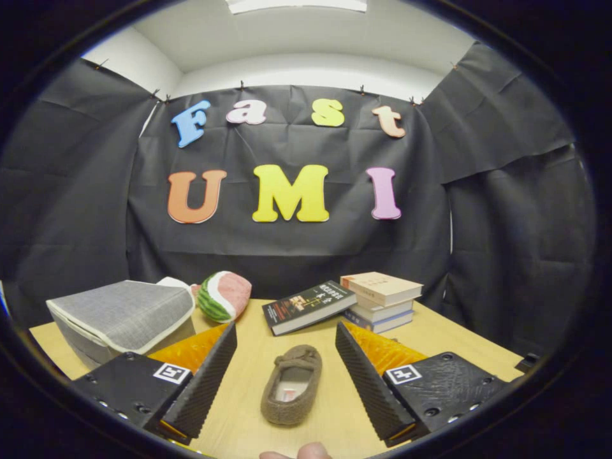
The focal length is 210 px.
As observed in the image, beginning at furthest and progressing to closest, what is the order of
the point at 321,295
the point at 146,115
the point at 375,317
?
the point at 146,115 > the point at 321,295 > the point at 375,317

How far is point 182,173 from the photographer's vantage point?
3.064 feet

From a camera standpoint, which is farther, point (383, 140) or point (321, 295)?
point (383, 140)

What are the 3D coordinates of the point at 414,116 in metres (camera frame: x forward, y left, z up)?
(1.015, -0.738, 0.864)

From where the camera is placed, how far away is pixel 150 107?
0.826m

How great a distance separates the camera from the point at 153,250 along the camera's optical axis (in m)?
0.861

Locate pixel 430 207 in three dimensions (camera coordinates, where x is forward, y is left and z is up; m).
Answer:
(0.975, -0.688, 0.140)

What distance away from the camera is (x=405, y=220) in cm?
99.7

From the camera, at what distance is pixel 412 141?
1.000 metres

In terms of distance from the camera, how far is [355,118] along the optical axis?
40.28 inches

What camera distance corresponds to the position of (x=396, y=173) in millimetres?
1000

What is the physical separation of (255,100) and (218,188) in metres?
0.682

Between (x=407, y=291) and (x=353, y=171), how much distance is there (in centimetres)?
73.5

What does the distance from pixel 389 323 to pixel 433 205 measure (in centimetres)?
81.8

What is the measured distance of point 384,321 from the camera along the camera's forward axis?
1.553 ft

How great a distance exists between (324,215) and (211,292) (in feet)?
2.120

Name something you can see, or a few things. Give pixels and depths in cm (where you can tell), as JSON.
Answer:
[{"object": "wooden table", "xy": [442, 337], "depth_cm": 37.2}, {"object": "dark book", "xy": [308, 306], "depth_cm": 54.0}, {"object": "small brown fuzzy shoe", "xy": [292, 385], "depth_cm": 25.4}, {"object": "grey fabric storage box", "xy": [120, 318]}, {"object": "watermelon-slice toy", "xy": [224, 295], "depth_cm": 51.9}]

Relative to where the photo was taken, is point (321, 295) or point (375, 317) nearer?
point (375, 317)
